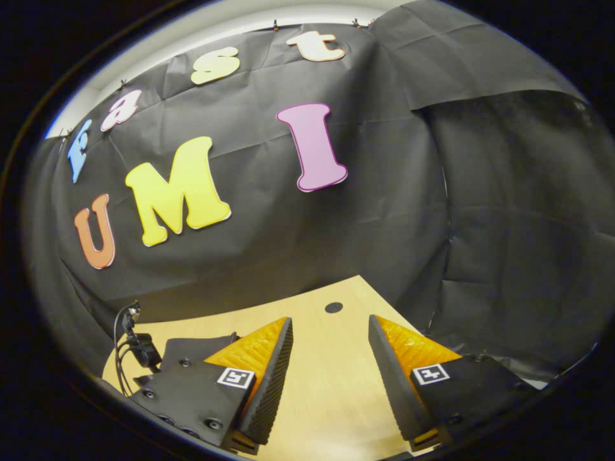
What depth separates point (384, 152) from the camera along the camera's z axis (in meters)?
0.628

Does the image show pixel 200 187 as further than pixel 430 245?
No

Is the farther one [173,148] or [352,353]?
[173,148]

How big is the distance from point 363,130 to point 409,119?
0.734 feet

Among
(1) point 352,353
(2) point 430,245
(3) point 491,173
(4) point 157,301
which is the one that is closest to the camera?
(1) point 352,353

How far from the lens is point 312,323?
487 millimetres

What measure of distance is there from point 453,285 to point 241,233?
0.878 meters

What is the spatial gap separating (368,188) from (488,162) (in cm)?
47.1

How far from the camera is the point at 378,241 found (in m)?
0.692

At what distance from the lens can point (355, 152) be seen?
610 mm

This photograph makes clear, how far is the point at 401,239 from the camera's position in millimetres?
704

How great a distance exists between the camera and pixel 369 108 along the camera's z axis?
581 mm

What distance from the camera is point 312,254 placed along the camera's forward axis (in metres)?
0.653

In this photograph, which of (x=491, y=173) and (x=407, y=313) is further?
(x=407, y=313)

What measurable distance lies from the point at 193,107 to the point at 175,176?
0.289 metres

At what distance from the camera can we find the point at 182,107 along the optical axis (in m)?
0.499

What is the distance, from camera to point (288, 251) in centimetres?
63.5

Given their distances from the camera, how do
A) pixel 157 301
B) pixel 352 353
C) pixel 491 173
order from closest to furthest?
pixel 352 353, pixel 491 173, pixel 157 301

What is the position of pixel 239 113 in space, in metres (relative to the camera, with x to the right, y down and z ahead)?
(-0.229, -0.426, 0.537)

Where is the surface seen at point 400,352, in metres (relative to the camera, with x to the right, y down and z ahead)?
(0.046, 0.072, 0.081)

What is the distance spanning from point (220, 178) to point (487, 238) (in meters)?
0.945

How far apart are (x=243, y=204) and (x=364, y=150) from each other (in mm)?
427

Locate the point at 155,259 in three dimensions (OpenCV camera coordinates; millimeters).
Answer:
(-515, 105, 551)
